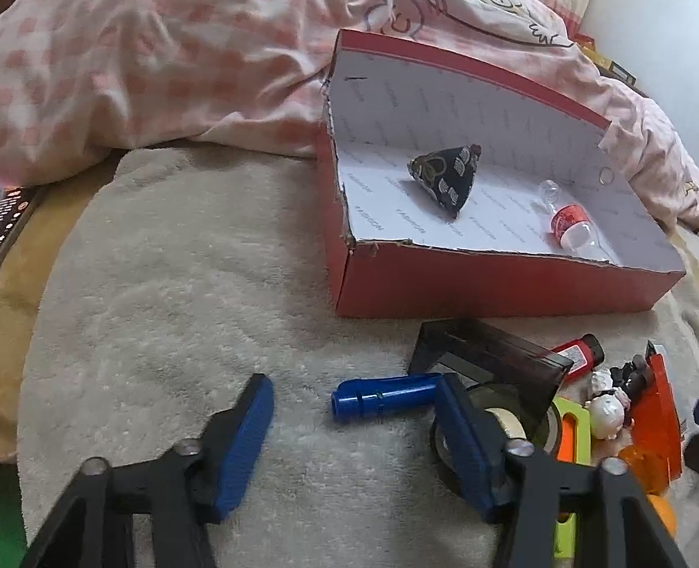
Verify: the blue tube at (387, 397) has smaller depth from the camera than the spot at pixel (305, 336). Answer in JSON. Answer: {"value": true}
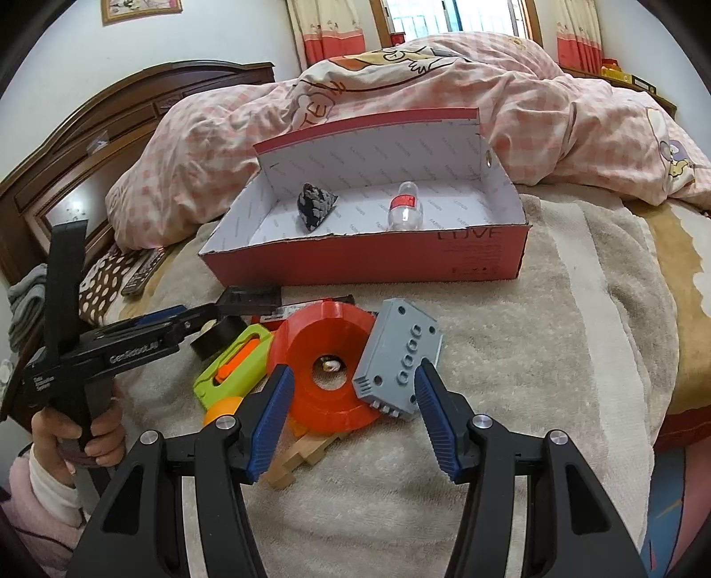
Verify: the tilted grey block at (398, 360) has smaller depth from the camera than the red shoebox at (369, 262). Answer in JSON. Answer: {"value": true}
